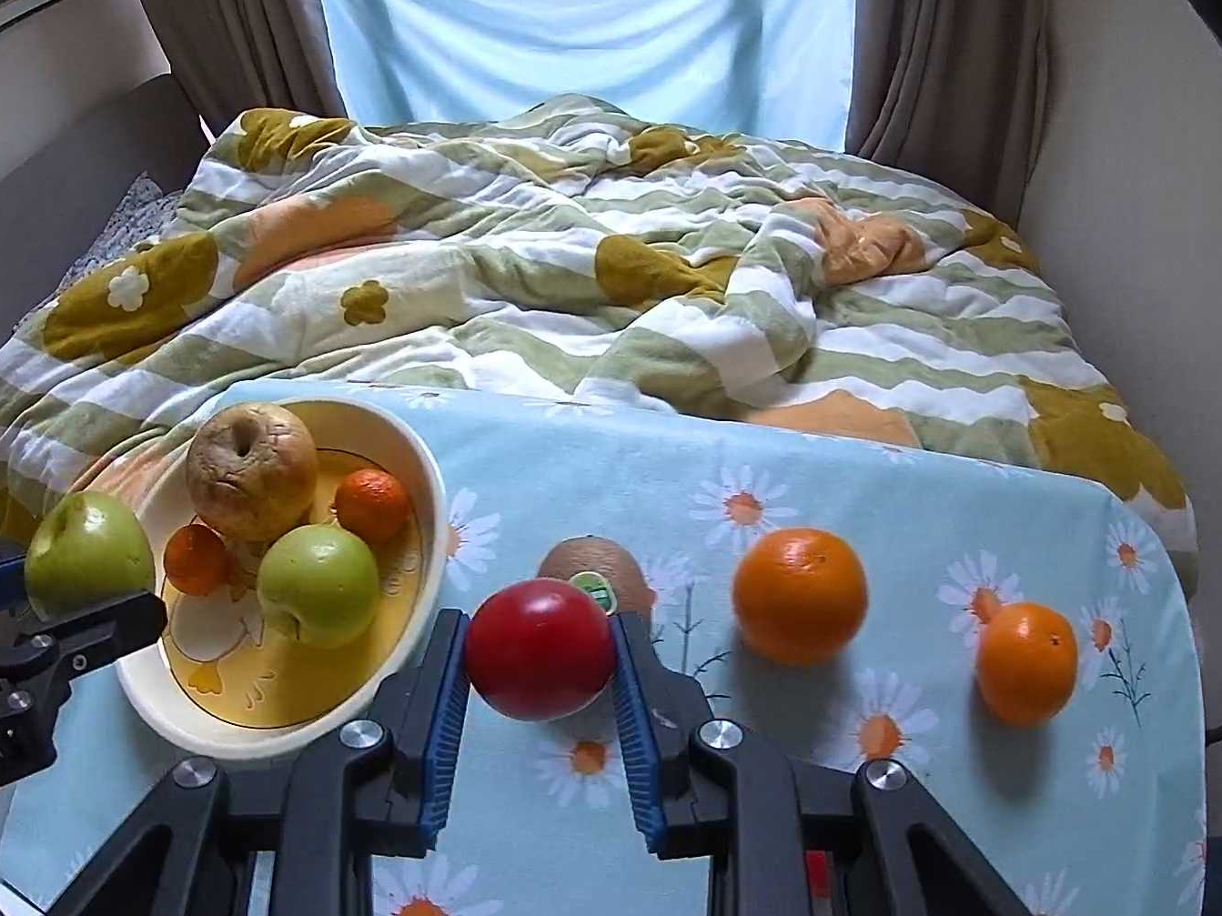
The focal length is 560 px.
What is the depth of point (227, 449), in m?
0.244
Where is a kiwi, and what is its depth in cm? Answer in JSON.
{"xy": [580, 555], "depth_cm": 22.7}
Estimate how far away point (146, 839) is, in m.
0.048
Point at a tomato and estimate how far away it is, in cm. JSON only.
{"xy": [540, 645], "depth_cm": 9.9}
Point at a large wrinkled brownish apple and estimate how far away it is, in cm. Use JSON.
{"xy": [252, 460], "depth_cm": 24.1}
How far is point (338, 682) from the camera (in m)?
0.230
